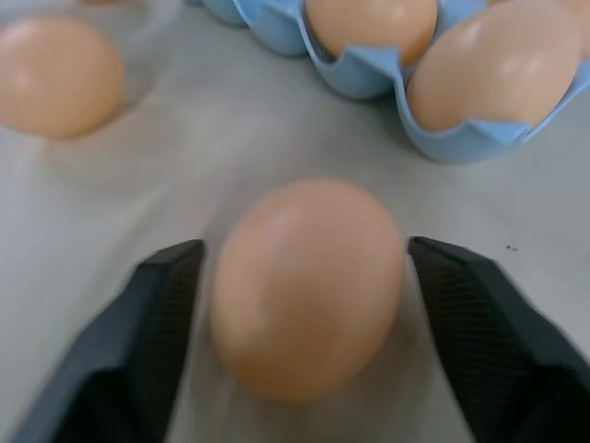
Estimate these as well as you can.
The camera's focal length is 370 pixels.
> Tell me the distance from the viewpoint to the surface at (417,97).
0.115 meters from the camera.
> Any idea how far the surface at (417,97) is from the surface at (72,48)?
0.117 meters
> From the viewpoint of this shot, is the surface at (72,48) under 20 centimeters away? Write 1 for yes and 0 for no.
1
